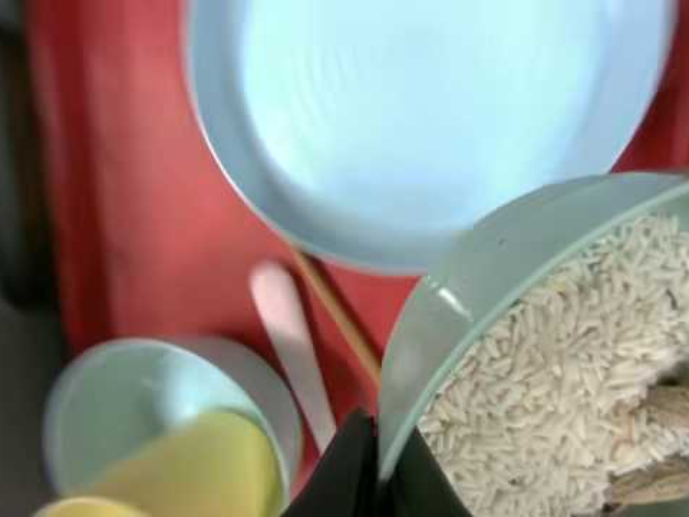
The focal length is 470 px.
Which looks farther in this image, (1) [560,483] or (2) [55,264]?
(2) [55,264]

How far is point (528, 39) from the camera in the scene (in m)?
0.184

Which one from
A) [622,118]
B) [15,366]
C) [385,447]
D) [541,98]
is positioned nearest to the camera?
[385,447]

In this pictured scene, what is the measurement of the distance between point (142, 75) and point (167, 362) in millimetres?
146

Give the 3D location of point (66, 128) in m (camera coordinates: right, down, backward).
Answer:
(-0.141, -0.066, -0.247)

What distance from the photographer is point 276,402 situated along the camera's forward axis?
216 mm

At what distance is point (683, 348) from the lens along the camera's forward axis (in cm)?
12.8

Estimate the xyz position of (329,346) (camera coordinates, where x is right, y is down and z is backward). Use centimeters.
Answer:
(-0.7, 4.4, -23.5)

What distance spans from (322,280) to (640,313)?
0.138m

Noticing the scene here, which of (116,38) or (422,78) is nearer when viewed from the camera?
(422,78)

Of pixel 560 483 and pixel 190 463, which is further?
pixel 190 463

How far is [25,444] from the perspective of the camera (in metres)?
0.257

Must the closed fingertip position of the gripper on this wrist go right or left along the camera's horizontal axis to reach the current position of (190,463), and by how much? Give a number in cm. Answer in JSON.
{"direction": "left", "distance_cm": 7.2}

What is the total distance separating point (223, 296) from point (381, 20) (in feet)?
0.504

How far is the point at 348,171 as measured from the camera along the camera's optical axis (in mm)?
216

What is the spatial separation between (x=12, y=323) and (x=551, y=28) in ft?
0.959

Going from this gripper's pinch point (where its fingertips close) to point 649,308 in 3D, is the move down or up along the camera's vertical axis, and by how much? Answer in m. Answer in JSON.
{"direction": "up", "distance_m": 0.021}

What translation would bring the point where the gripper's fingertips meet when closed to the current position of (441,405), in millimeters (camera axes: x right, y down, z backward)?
(20, 5, -30)

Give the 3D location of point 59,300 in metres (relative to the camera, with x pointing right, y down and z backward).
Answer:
(-0.156, 0.023, -0.265)

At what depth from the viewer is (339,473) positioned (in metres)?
0.066

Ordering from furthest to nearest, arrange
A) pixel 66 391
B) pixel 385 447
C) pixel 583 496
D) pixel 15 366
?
pixel 15 366
pixel 66 391
pixel 583 496
pixel 385 447

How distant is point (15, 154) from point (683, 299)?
29.5 cm

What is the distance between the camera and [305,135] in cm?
22.0

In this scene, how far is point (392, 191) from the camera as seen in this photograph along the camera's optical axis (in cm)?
21.2

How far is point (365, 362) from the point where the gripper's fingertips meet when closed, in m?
0.134

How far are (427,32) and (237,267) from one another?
5.64 inches

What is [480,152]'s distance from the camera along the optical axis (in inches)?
7.77
